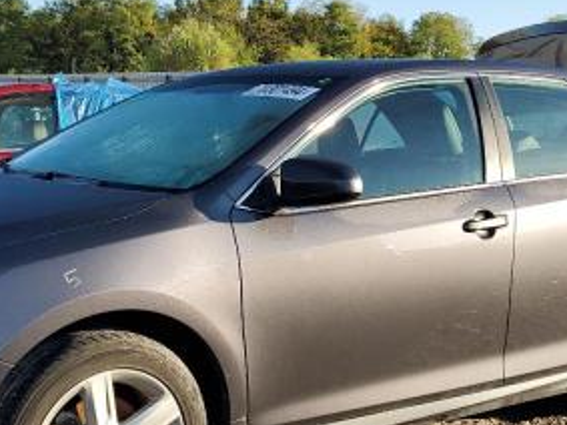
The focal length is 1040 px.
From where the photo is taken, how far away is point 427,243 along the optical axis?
3.92 m

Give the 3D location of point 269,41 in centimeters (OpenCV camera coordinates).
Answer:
(-88, -1030, 6388)

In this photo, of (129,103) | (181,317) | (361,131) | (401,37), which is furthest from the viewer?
(401,37)

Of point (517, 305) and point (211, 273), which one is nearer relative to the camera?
point (211, 273)

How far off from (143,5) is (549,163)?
75.1 m

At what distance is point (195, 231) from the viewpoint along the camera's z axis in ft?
11.2

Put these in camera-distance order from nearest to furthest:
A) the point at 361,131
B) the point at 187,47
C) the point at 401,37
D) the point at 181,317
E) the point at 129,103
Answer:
the point at 181,317
the point at 361,131
the point at 129,103
the point at 187,47
the point at 401,37

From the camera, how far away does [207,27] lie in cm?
5531

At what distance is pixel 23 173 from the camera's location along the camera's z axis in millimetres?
4136

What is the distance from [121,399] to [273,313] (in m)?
0.59

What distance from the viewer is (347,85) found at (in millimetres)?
4042

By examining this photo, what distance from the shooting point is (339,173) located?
3544 mm

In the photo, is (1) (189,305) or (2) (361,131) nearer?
(1) (189,305)

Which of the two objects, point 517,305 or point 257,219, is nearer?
point 257,219

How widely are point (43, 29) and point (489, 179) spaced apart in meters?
79.9

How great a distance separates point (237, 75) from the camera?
4.52 meters

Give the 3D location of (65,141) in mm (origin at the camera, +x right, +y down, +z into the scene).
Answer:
(-948, -308, 4509)

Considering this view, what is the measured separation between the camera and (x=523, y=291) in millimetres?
4220

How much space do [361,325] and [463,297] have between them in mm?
513

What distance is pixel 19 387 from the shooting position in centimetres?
304

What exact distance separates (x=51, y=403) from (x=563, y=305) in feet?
7.53

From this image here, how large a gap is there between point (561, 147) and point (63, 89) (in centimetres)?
545

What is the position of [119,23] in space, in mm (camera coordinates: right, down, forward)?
(-11585, -13270, 73993)
